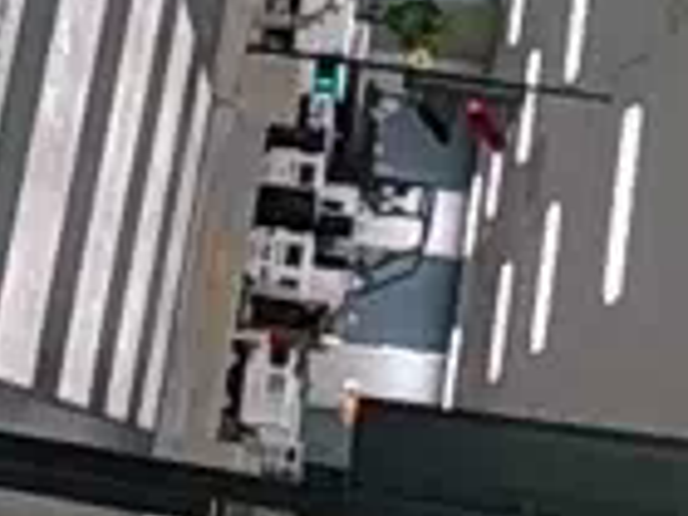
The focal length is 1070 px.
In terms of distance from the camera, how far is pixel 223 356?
7474mm

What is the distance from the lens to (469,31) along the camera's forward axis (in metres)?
10.072

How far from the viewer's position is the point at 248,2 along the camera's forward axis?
7.171 meters

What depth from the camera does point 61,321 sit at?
4078 millimetres

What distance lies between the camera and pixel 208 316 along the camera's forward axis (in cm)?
738.2

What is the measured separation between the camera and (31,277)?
3662 millimetres

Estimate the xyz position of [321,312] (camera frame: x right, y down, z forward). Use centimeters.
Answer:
(-24.1, 50.3, 996.4)

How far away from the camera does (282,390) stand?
9.598 m

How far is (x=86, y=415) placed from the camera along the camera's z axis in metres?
4.749

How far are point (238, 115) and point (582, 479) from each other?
19.307 feet

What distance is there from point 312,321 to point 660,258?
4246mm

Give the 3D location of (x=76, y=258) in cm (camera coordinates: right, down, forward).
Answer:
(-107.2, -0.1, 416.3)

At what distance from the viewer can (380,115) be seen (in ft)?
32.467

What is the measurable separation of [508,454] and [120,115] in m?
3.218

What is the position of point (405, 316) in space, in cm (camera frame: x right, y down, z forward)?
(52.1, 55.4, 1015.5)
